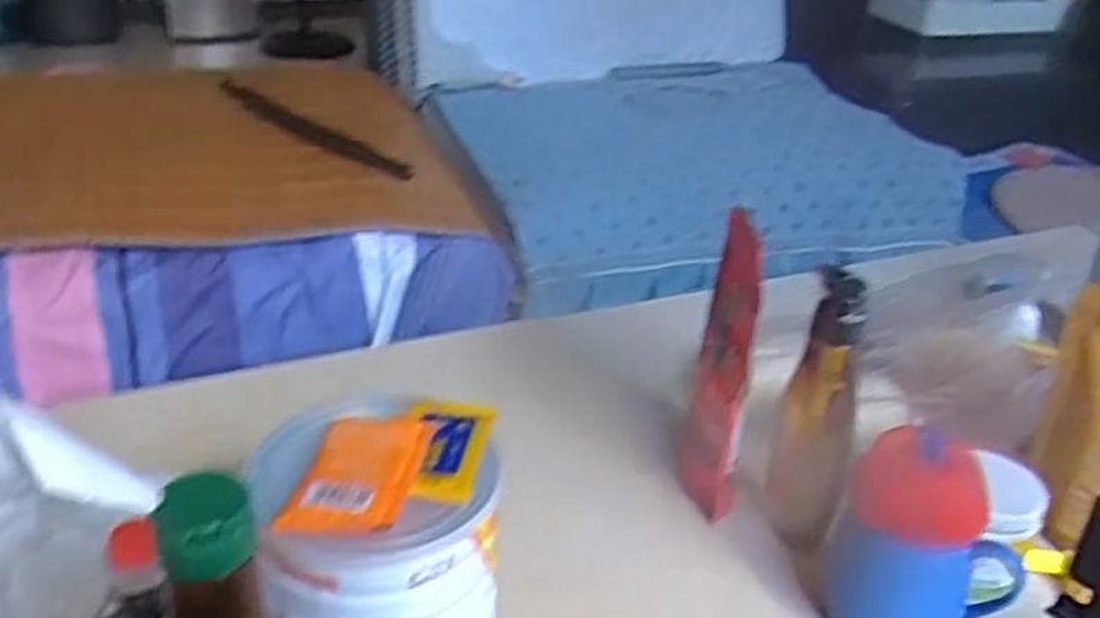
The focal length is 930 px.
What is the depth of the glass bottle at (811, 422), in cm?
63.5
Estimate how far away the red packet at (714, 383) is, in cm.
68.3
